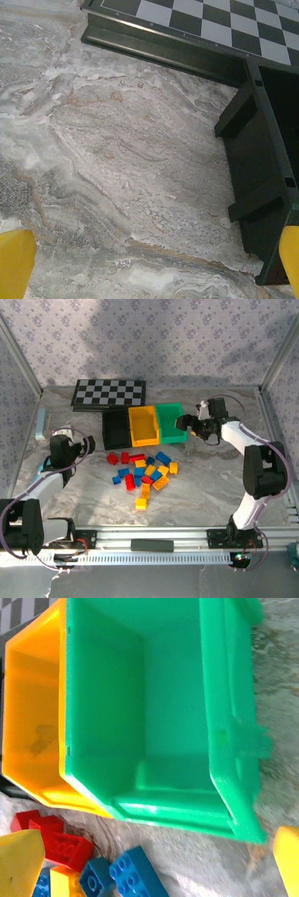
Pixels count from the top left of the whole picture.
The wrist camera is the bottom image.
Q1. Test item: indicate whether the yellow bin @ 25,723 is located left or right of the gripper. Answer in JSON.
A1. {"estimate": "left"}

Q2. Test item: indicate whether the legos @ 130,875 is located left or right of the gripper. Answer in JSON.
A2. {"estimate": "left"}

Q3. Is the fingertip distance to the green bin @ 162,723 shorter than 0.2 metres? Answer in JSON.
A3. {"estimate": true}

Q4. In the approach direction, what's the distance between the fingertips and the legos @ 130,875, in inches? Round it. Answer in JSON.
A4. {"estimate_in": 3}

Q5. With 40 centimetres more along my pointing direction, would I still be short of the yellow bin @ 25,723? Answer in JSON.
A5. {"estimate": false}

